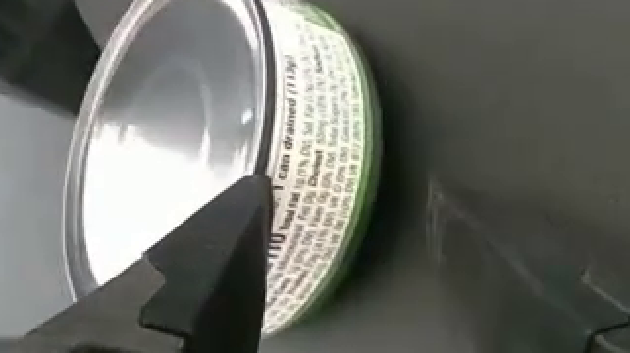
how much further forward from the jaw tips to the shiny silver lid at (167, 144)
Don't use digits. Three centimetres
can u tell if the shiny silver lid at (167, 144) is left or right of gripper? Left
